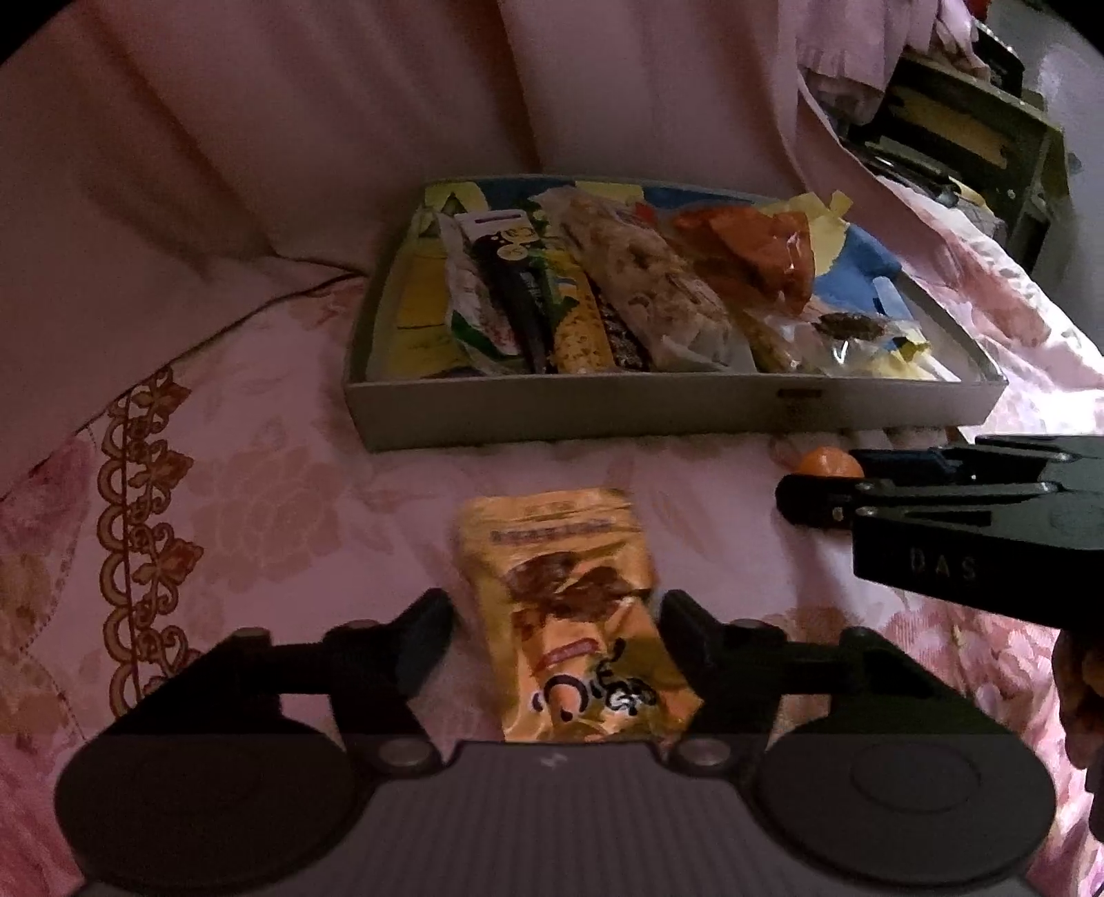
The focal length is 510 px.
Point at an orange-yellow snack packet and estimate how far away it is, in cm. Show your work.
Pixel: (561, 574)
Edges: (487, 638), (644, 600)
Size in pixels = √((644 − 487)² + (638 − 600)²) = 162 px
Real size ≈ 4.8 cm
Distance = focal length × real size / size in pixels = 510 × 4.8 / 162 = 15.1 cm
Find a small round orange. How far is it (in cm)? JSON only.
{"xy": [822, 462], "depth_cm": 18.5}
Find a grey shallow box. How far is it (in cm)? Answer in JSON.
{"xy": [557, 406], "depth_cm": 19.3}
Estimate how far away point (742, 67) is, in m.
0.307
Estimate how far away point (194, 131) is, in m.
0.195
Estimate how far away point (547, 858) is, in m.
0.042
